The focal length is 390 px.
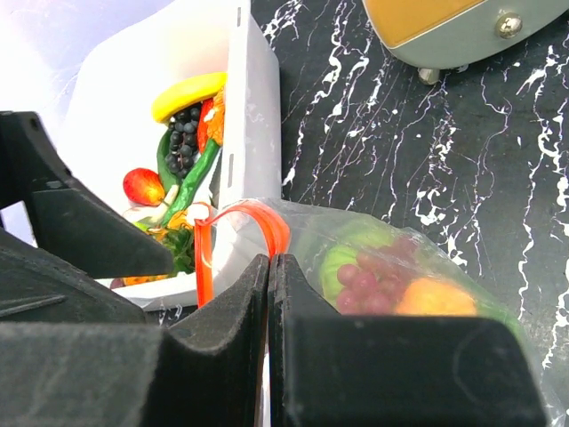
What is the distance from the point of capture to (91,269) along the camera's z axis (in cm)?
22.7

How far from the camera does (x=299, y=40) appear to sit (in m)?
0.60

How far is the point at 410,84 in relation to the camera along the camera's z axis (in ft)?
1.54

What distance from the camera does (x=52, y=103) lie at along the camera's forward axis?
2.127 feet

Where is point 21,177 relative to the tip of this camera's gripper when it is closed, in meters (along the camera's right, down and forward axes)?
(-0.138, -0.038, 0.062)

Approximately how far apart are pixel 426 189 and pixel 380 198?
5.1cm

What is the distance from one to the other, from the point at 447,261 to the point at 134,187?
44.2cm

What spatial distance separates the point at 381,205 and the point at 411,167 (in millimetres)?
53

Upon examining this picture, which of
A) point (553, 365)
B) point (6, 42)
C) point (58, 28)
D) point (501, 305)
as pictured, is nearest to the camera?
point (553, 365)

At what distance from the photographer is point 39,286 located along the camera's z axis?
0.526 ft

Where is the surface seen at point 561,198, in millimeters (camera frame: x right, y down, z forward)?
(253, -13, 344)

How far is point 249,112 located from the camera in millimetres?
413

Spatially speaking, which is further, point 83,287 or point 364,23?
point 364,23

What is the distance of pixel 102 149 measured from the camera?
23.58 inches

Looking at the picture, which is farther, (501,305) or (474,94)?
(474,94)

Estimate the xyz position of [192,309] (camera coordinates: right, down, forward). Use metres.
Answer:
(-0.122, 0.127, 0.514)

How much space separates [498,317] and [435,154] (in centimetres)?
18.2

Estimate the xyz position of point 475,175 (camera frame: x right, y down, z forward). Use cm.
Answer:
(19.6, -3.9, 39.1)

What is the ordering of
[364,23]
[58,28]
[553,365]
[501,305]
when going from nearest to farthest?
[553,365]
[501,305]
[364,23]
[58,28]

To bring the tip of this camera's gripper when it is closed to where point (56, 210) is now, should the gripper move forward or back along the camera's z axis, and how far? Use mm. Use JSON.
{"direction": "forward", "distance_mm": 67}

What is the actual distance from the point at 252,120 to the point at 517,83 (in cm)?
28.7

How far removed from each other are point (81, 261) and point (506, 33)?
0.42 meters

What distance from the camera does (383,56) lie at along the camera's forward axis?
19.99 inches

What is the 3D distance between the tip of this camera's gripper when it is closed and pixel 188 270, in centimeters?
32.1

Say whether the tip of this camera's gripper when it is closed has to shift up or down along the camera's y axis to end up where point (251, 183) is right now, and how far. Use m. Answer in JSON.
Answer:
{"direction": "up", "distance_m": 0.048}

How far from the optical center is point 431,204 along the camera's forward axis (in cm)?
40.3

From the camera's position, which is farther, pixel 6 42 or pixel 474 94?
pixel 6 42
